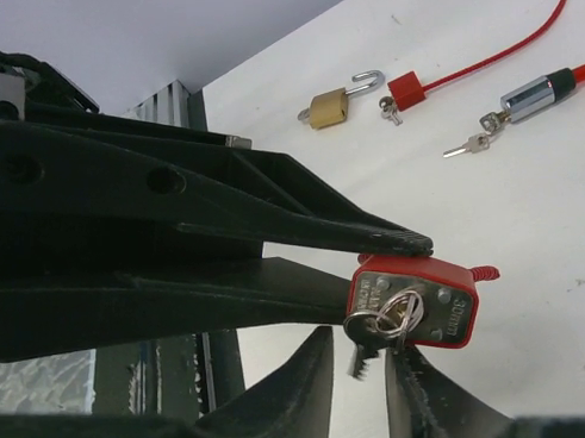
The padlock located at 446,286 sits 42 mm from the gripper's fingertips.
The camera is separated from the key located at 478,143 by 415 mm.
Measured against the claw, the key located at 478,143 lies right.
